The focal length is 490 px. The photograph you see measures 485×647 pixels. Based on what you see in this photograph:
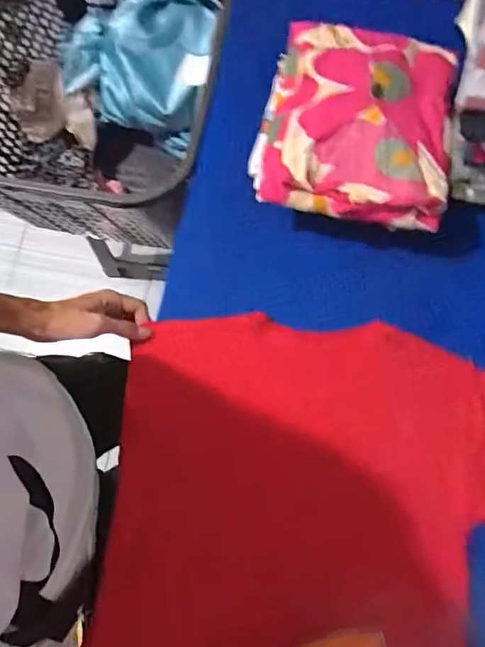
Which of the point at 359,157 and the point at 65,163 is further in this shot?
the point at 65,163

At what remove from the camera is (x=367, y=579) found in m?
0.634

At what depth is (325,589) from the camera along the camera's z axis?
0.631m

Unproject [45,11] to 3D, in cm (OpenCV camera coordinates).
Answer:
(-36.9, -58.2, 90.7)

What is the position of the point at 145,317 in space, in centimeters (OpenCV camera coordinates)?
(-11.2, -0.7, 56.0)

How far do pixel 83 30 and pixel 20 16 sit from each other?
13.1 cm

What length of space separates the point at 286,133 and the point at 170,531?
524 millimetres

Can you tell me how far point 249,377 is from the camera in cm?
58.1

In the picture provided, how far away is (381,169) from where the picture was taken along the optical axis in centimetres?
53.5

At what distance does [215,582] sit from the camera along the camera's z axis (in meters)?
0.632

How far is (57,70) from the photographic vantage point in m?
0.874

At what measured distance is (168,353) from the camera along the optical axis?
56.3cm

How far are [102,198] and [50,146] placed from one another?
15.52 inches

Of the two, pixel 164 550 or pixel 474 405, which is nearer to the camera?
pixel 474 405

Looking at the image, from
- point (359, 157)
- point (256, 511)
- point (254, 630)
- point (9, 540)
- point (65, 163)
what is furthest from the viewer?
point (65, 163)

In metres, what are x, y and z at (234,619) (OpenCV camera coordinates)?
(-0.010, 0.371, 0.609)

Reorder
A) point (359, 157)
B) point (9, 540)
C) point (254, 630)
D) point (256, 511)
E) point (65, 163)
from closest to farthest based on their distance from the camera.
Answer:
point (9, 540)
point (359, 157)
point (254, 630)
point (256, 511)
point (65, 163)

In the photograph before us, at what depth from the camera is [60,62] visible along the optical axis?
88.3 cm

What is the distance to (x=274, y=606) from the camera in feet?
2.030

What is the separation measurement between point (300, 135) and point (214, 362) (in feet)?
0.889

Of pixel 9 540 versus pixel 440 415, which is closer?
pixel 9 540

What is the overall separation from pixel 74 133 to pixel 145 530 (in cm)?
70.6

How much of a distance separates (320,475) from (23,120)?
0.786m
